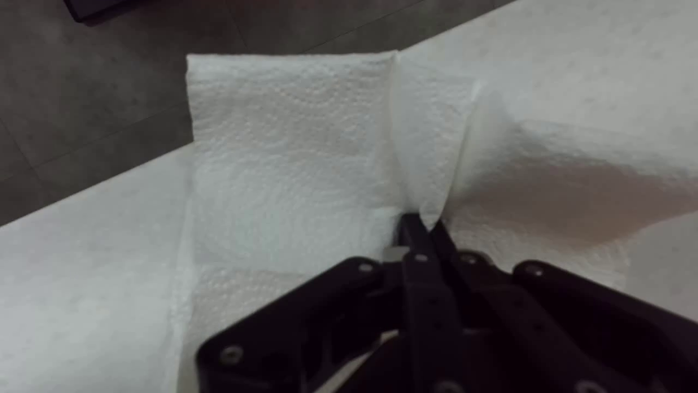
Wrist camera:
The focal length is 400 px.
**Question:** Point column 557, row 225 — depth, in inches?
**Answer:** 6.3 in.

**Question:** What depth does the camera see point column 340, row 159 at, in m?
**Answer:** 0.154 m.

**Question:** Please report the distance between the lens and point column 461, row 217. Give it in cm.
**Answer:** 16.0 cm.

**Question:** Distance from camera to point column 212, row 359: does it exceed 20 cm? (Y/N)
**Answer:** N.

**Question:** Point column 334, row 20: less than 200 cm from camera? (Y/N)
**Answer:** Y.

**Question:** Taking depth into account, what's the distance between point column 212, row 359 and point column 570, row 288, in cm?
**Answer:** 9.5 cm.

